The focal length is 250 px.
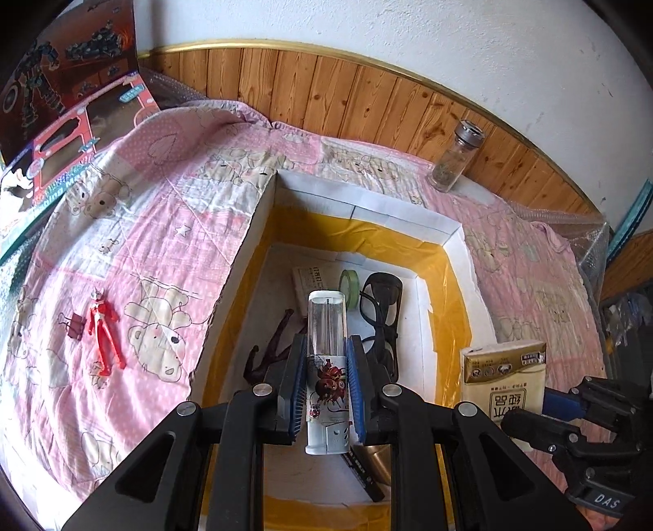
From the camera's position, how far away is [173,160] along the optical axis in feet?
1.290

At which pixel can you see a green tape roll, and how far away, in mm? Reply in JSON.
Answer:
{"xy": [350, 286], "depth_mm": 280}

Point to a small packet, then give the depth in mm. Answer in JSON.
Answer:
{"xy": [314, 278], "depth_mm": 306}

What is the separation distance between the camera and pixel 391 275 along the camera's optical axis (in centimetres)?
32.0

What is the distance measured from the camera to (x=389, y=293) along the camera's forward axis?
303 mm

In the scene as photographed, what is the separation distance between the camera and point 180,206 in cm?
34.3

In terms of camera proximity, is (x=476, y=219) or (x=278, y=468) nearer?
(x=278, y=468)

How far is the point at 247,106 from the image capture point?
1.631ft

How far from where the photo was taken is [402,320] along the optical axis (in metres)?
0.315

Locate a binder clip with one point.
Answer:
(74, 326)

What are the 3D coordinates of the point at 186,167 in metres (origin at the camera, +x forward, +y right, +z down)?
(0.400, -0.272, -0.214)

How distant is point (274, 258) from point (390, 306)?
15.7 cm

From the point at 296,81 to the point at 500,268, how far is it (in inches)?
24.30

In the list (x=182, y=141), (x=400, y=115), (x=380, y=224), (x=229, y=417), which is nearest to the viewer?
(x=229, y=417)

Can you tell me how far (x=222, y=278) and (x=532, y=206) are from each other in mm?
899

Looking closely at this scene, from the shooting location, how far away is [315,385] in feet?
0.347

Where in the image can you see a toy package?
(61, 102)

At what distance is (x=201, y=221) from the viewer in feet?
1.099

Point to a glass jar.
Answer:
(455, 159)

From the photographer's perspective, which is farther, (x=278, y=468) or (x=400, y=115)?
(x=400, y=115)

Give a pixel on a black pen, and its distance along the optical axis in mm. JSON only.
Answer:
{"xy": [363, 469], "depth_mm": 193}

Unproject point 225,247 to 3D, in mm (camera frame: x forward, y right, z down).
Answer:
(319, -137, -40)

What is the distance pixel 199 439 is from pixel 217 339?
0.103 metres
